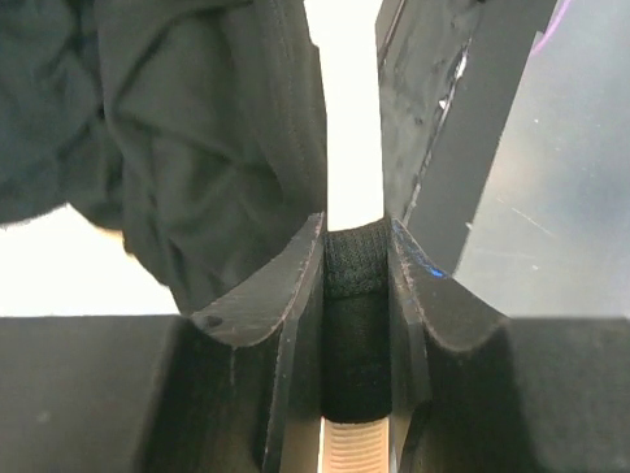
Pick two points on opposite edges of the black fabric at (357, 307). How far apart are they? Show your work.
Physical span ≈ 4.0 cm
Opposite edges: (357, 229), (357, 422)
Span in the image = 422 − 229 = 193 px
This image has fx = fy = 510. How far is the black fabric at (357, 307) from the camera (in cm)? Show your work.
Depth = focal length × physical span / span in the image = 510 × 4.0 / 193 = 10.6 cm
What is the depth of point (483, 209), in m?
0.422
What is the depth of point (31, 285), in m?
0.326
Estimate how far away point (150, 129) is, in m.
0.328
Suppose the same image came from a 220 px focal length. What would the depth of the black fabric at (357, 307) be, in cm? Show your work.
Depth = focal length × physical span / span in the image = 220 × 4.0 / 193 = 4.6 cm
